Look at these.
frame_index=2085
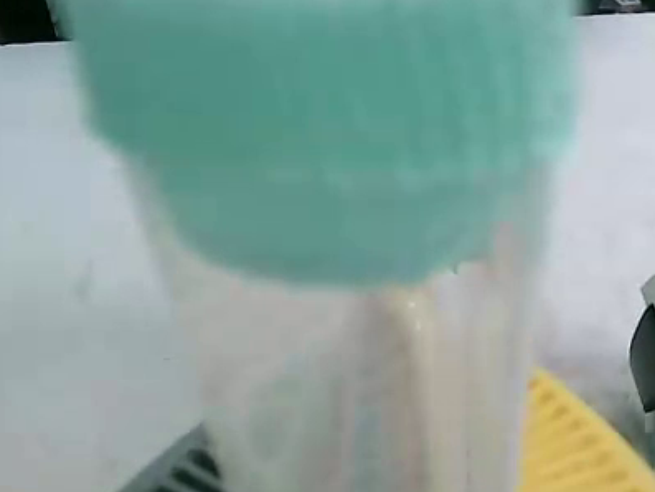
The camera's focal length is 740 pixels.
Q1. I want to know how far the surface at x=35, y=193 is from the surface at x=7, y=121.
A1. 6.5 cm.

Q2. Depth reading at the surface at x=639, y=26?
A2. 48.0 cm.

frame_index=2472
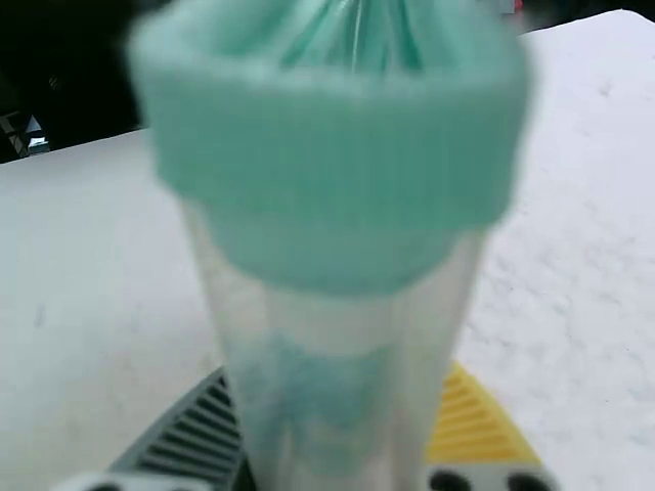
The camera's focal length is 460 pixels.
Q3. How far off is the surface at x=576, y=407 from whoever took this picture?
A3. 23.6 cm.

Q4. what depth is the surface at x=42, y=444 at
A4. 23.2 cm.

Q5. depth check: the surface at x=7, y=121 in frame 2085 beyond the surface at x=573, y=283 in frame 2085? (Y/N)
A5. Y.

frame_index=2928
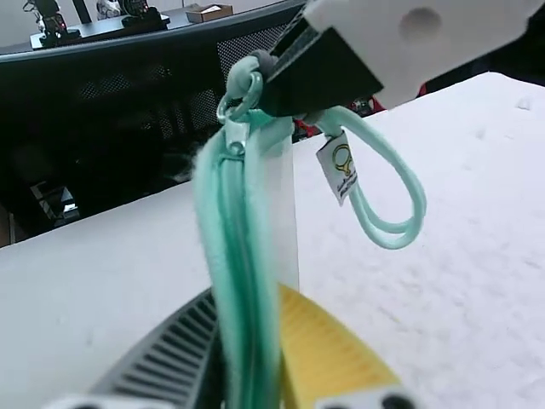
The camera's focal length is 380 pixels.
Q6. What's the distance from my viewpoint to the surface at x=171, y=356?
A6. 8.9 cm.

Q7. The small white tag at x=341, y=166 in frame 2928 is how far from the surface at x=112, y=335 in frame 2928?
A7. 26.0 cm.

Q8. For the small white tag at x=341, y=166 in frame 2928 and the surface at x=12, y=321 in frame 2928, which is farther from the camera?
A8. The surface at x=12, y=321 in frame 2928.

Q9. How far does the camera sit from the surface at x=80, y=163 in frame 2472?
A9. 40.8 cm.

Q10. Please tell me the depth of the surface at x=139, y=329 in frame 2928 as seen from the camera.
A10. 34.3 cm.

